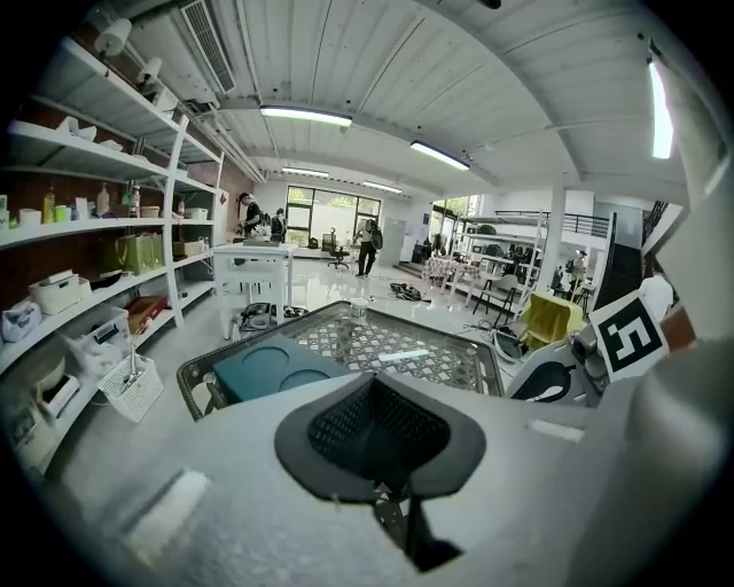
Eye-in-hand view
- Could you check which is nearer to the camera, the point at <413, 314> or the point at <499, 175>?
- The point at <413, 314>.
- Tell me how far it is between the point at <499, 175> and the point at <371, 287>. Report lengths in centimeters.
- 376 centimeters.
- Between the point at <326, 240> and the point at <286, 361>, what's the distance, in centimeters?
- 532 centimeters.
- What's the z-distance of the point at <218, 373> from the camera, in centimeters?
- 20 centimeters.
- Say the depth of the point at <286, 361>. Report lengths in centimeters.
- 26 centimeters.
